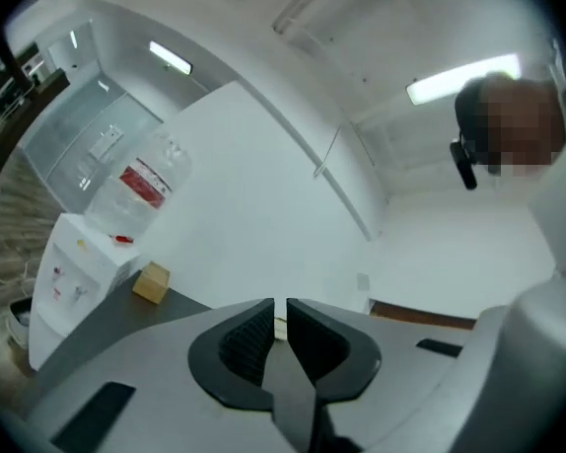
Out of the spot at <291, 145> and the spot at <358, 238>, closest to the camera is the spot at <291, 145>.
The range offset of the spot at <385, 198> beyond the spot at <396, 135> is 0.67 metres.
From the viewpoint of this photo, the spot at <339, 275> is 1.43 metres away.
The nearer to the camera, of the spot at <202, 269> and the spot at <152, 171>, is the spot at <152, 171>.
